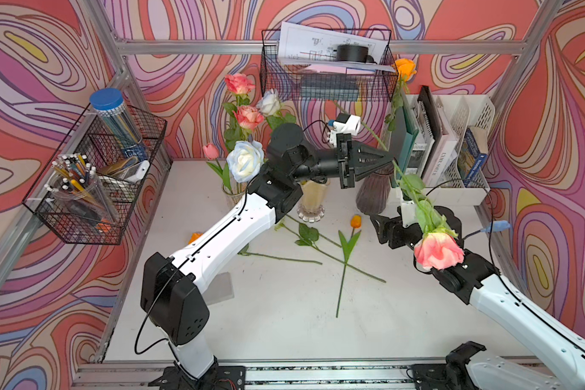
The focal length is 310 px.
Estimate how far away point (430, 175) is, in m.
0.991
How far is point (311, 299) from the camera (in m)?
0.888
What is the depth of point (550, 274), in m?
0.845
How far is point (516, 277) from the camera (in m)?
0.968
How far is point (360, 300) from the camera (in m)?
0.881
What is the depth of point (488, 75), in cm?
100.7
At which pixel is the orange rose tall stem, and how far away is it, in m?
(406, 69), 0.876 m
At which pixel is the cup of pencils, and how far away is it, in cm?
(75, 183), 58.4 cm
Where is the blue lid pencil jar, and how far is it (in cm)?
(109, 103), 71.5 cm
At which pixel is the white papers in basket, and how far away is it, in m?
(299, 45), 0.877 m
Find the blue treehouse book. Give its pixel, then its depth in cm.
(471, 160), 102.7 cm
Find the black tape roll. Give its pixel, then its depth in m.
(357, 54), 0.837 m
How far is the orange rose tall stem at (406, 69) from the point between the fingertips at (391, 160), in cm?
42.2
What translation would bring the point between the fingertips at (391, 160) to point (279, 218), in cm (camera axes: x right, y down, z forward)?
-20.9, 10.7, -1.3
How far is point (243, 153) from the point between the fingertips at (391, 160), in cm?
28.6
